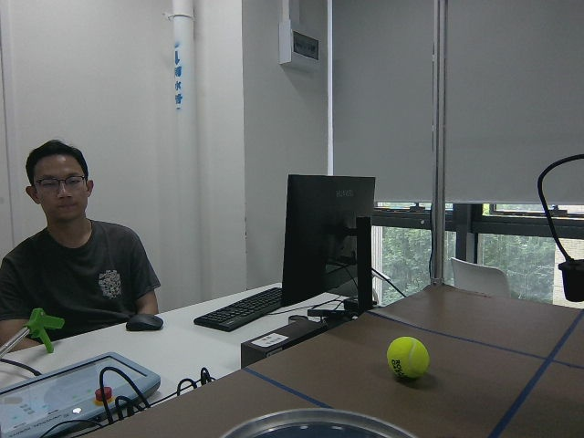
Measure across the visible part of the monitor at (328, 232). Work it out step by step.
Real size ≈ 31.3 cm
Edge pixels: (326, 291), (330, 176)
Size in pixels = √((330 − 326)² + (291 − 176)²) = 115 px
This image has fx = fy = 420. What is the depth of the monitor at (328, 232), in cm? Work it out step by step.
Depth = focal length × real size ÷ size in pixels = 420 × 31.3 ÷ 115 = 114.3 cm
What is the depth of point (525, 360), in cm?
77.3
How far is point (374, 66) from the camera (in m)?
2.626
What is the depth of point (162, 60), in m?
2.529
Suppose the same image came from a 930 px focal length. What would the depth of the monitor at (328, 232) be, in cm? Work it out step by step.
Depth = focal length × real size ÷ size in pixels = 930 × 31.3 ÷ 115 = 253.1 cm
